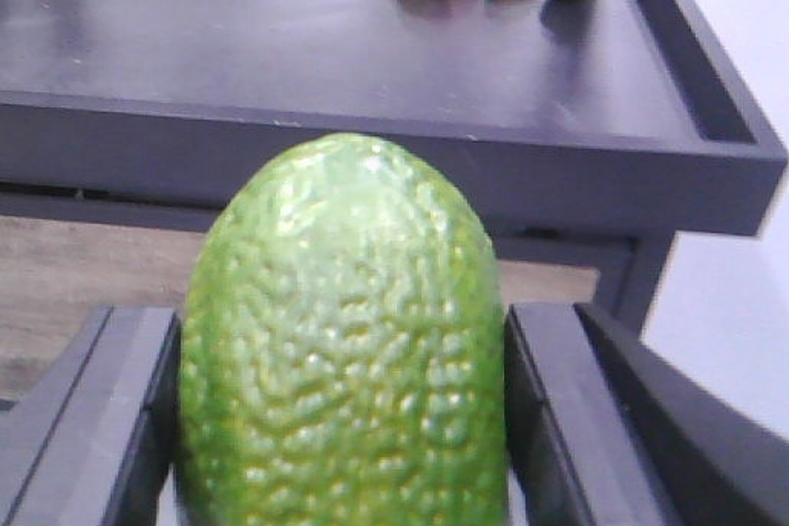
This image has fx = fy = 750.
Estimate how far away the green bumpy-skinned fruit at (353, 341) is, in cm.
10.8
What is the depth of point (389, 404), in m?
0.098
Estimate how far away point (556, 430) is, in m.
0.089
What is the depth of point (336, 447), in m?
0.096
